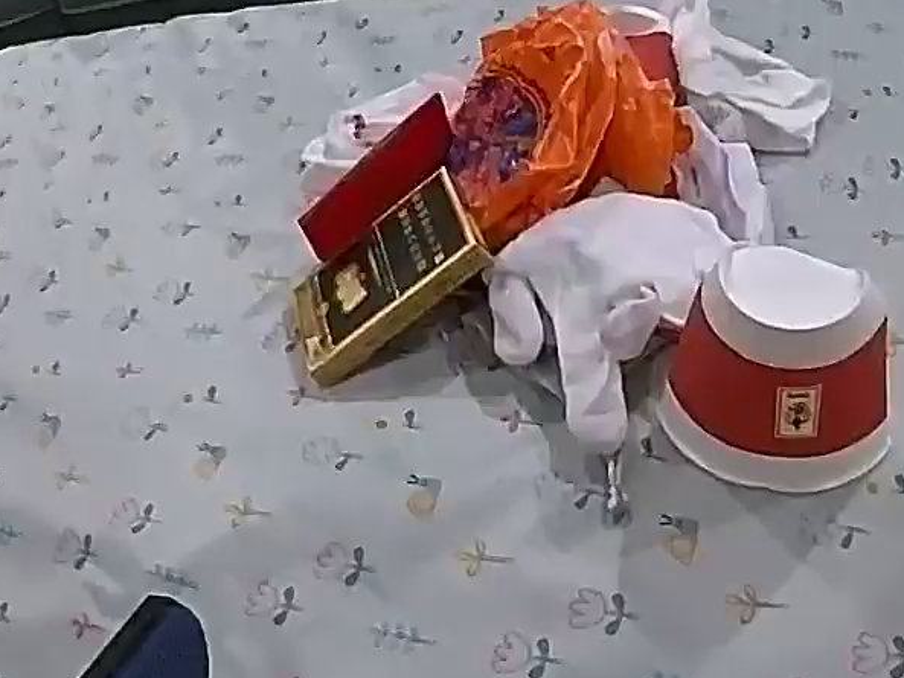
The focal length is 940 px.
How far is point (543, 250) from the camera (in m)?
0.378
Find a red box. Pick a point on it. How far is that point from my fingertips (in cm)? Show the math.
Where the fingertips would meet: at (580, 563), depth: about 13.1 cm
Red box: at (378, 185), depth: about 41.9 cm
Ahead = object depth - fingertip depth = 41.9 - 13.1 = 28.8 cm
Right of the fingertips: about -9.3 cm
Down from the fingertips: about -9.6 cm
Total distance = sqrt(ahead^2 + right^2 + down^2) = sqrt(28.8^2 + (-9.3)^2 + (-9.6)^2) = 31.8 cm
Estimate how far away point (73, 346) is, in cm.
42.5
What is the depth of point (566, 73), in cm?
40.4
